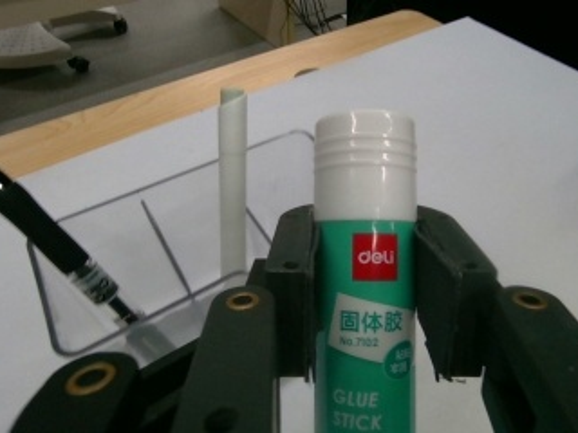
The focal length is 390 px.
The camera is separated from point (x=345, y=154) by 8.1 centimeters.
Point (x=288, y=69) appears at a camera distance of 47.3 centimeters.
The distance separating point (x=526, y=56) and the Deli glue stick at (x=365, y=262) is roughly 50.9 centimeters.
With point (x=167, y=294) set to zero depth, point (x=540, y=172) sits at 9.1 centimeters.
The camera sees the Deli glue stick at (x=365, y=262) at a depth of 7.6 centimeters.
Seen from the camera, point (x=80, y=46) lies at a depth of 176.9 centimeters.
